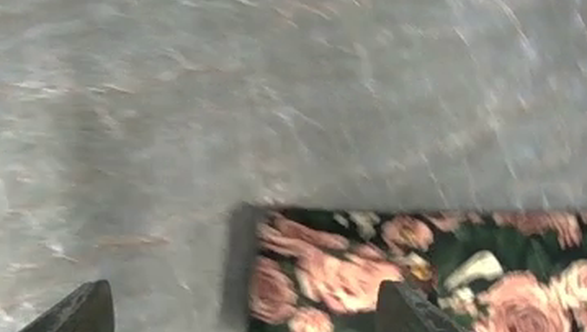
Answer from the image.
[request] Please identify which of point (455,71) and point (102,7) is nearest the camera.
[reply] point (102,7)
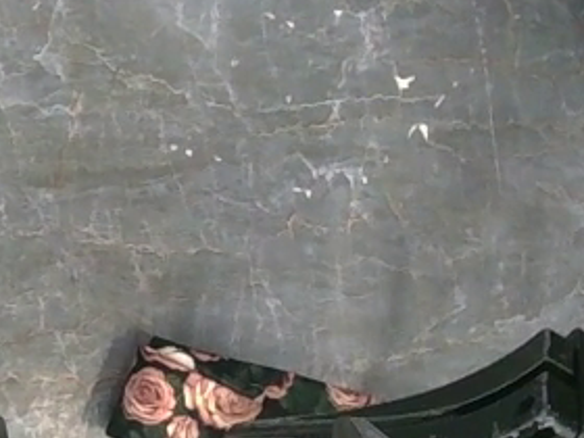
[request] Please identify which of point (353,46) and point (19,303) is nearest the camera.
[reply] point (19,303)
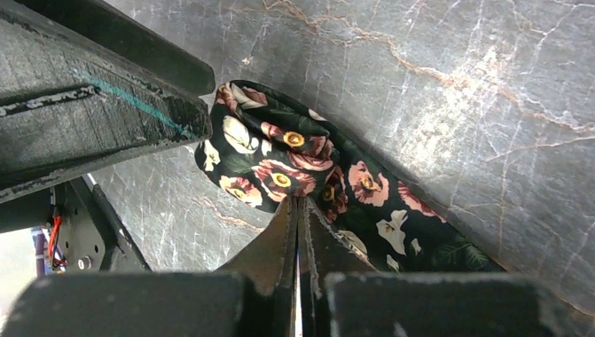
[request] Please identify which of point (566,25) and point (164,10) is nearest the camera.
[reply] point (566,25)
